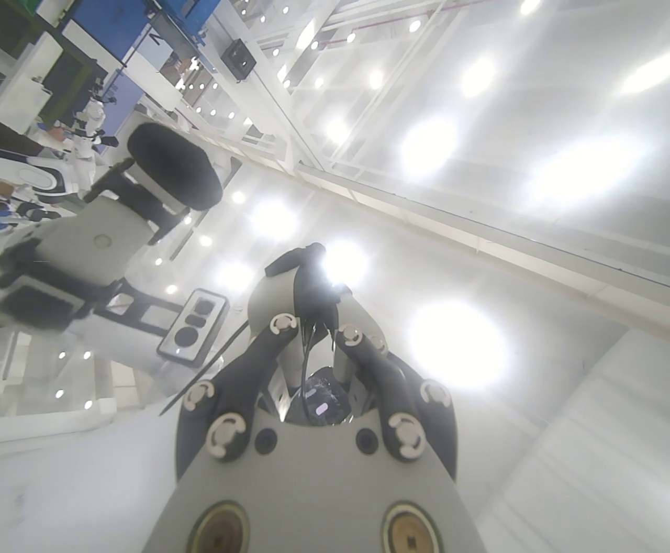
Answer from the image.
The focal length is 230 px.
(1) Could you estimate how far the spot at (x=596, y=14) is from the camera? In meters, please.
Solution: Its depth is about 3.40 m.
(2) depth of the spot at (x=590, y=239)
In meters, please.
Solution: It's about 3.78 m away.
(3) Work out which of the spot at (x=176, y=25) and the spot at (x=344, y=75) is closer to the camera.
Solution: That would be the spot at (x=176, y=25).
